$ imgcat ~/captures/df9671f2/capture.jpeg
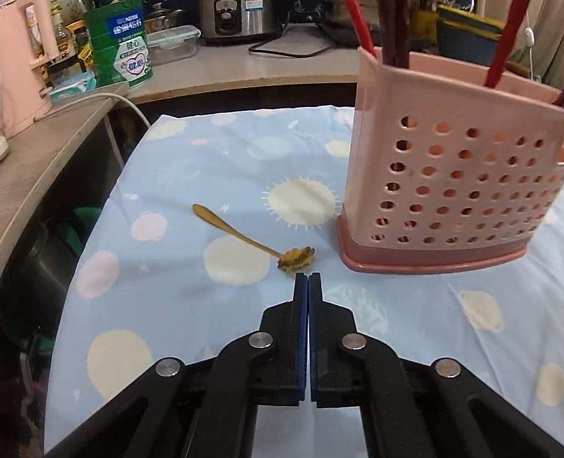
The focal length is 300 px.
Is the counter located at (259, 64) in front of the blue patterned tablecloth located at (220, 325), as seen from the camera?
No

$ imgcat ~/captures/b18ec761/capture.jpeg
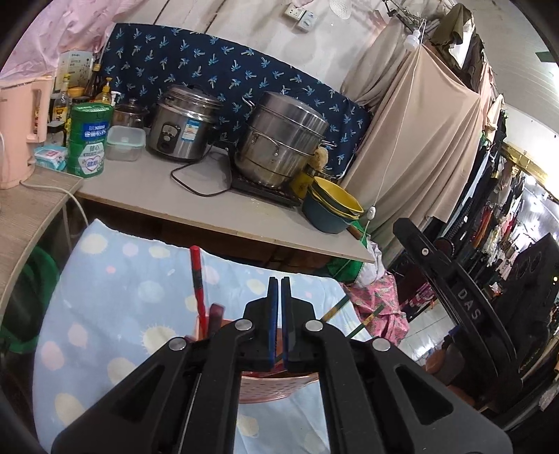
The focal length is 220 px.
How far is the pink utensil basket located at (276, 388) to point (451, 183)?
142.9 cm or so.

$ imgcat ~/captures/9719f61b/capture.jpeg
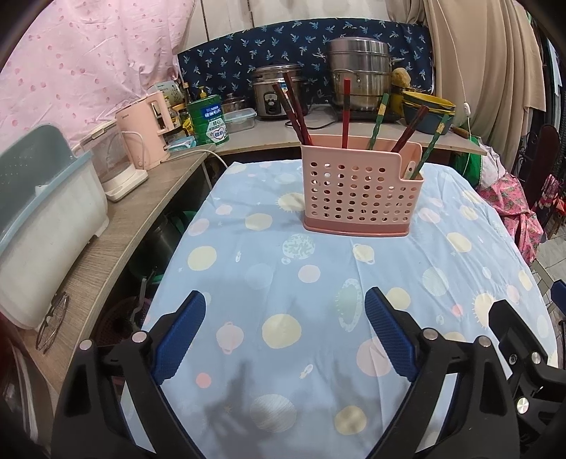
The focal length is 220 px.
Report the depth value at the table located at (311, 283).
28.6 cm.

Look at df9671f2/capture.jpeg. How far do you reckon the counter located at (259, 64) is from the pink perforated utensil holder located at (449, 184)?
About 50.7 cm apart.

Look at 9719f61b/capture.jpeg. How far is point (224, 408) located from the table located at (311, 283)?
Approximately 19.7 cm.

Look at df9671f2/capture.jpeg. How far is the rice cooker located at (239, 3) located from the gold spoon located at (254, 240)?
My estimate is 67.1 cm.

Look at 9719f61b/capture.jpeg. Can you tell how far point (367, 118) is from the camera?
Depth: 75.0 cm.

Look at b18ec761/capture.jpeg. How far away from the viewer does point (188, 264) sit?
It's roughly 40.9 cm from the lens.

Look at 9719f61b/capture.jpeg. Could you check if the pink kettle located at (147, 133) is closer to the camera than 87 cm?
Yes

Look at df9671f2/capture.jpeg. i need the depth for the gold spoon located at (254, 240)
Around 23.6 cm.

